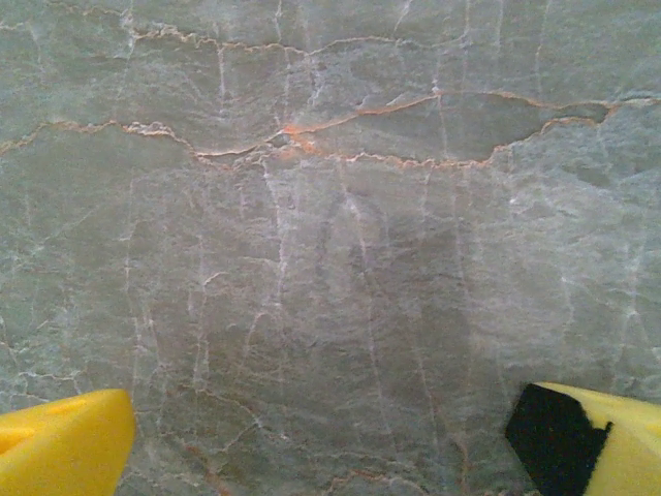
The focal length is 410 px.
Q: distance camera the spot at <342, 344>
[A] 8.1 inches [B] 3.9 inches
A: [B] 3.9 inches
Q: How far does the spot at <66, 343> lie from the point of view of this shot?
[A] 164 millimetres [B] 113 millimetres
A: [B] 113 millimetres
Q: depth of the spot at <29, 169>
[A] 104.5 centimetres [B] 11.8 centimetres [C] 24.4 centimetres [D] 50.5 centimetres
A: [B] 11.8 centimetres
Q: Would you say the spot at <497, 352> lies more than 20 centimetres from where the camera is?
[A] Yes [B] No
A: [B] No
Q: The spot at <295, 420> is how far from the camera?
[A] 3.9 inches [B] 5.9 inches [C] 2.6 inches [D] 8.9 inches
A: [A] 3.9 inches
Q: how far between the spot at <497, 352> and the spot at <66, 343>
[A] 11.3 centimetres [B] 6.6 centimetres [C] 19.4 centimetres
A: [A] 11.3 centimetres
